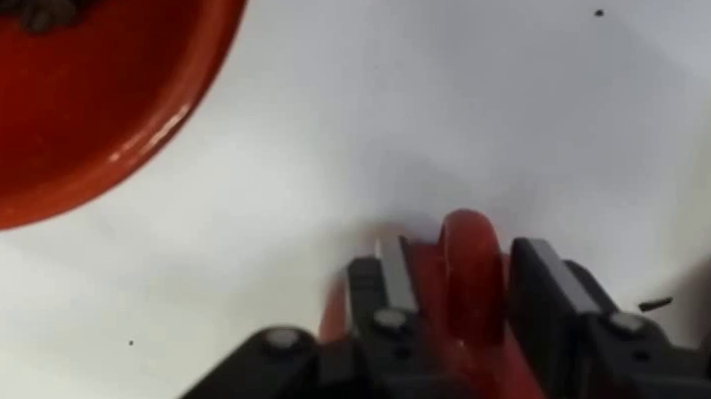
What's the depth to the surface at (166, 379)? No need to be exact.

The estimated depth of the surface at (166, 379) from the camera is 27 centimeters.

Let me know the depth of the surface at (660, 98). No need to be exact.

Along the camera's viewing axis, the surface at (660, 98) is 19 centimeters out.

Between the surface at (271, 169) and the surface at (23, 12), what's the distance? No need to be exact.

The estimated distance from the surface at (23, 12) to the surface at (271, 169) is 8 centimeters.

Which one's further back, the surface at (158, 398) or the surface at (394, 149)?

Measured from the camera, the farther of the surface at (158, 398) and the surface at (394, 149) is the surface at (158, 398).

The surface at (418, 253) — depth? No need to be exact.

The camera is separated from the surface at (418, 253) by 20 centimeters.

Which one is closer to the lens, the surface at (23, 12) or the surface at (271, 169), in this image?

The nearer to the camera, of the surface at (23, 12) and the surface at (271, 169), is the surface at (23, 12).

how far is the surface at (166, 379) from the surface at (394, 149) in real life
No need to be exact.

The surface at (166, 379) lies at a distance from the surface at (394, 149) of about 13 centimeters.

